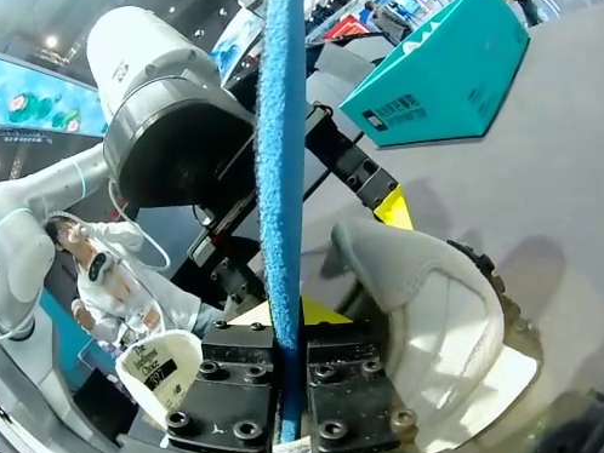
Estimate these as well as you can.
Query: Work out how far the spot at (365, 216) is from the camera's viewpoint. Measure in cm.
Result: Approximately 41.7 centimeters.
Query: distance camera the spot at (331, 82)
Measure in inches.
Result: Approximately 92.9 inches.
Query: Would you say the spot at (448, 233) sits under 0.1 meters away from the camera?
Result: Nope.
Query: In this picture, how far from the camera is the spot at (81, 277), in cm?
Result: Approximately 94.1 centimeters.
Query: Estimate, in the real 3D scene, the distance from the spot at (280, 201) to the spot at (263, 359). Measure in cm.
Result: Approximately 5.1 centimeters.
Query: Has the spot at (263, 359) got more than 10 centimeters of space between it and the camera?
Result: Nope.
